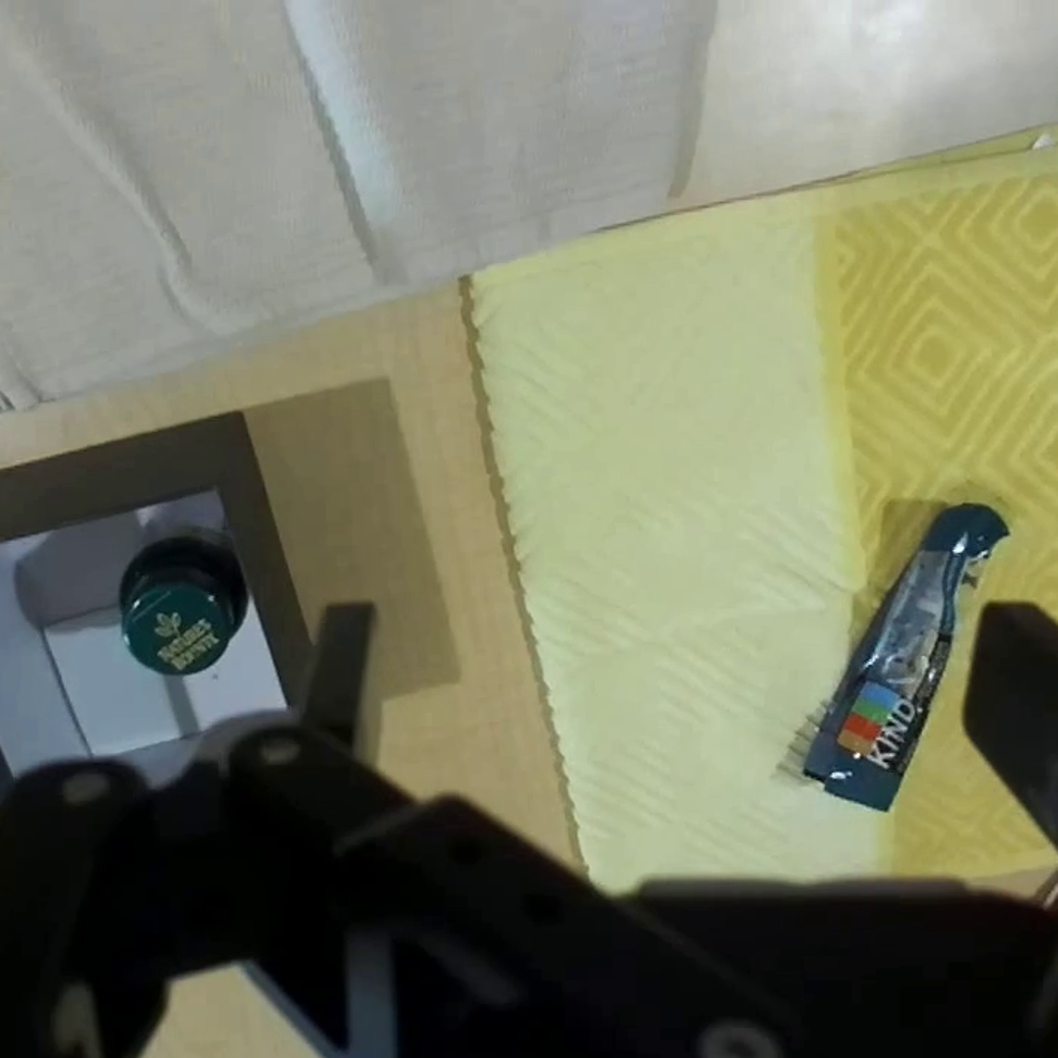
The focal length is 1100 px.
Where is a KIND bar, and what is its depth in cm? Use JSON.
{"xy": [897, 674], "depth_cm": 54.9}
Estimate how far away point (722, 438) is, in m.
0.52
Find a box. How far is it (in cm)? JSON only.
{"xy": [109, 469], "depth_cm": 44.9}
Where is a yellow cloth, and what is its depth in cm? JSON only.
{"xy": [677, 523], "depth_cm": 53.0}
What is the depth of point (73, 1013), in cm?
8.1
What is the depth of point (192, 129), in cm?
44.5
